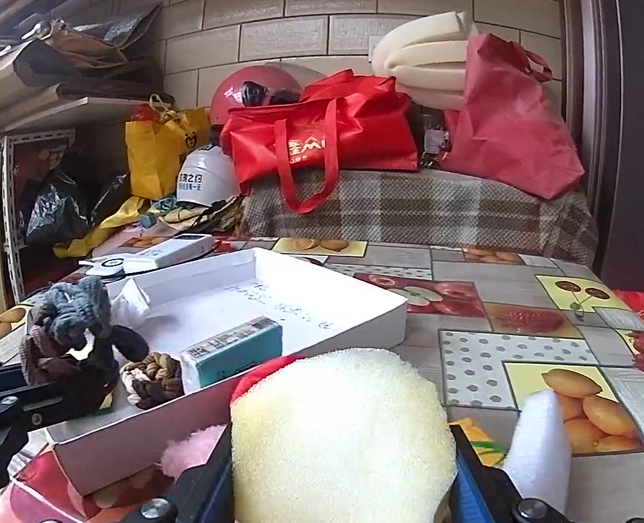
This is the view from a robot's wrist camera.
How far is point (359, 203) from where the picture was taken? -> The distance from the camera to point (359, 203) is 79.0 cm.
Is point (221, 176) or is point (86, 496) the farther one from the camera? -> Between point (221, 176) and point (86, 496), the more distant from the lens is point (221, 176).
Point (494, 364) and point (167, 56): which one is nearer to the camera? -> In this photo, of point (494, 364) and point (167, 56), the one closer to the camera is point (494, 364).
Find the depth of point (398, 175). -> Relative to the camera, point (398, 175) sits at a depth of 75.9 cm.
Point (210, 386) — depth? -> Looking through the camera, point (210, 386) is about 21.4 cm away.
